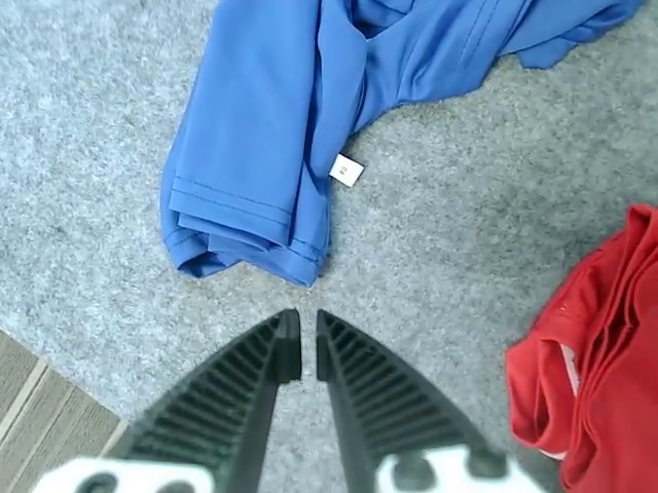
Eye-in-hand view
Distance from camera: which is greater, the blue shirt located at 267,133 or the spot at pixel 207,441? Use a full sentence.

Measured from the camera, the farther of the blue shirt located at 267,133 and the spot at pixel 207,441 is the blue shirt located at 267,133.

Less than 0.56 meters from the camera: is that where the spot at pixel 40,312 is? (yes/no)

yes

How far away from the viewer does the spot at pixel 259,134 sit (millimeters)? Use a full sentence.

Along the camera's viewing axis, the spot at pixel 259,134 is 204 millimeters out.

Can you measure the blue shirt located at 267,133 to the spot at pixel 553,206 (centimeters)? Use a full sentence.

Going straight from the blue shirt located at 267,133 to the spot at pixel 553,206 covers 13.9 centimeters.

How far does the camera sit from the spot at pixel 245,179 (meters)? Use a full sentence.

The distance between the lens and the spot at pixel 245,179 is 0.203 meters.

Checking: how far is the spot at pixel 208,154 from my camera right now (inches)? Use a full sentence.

Looking through the camera, the spot at pixel 208,154 is about 8.0 inches away.

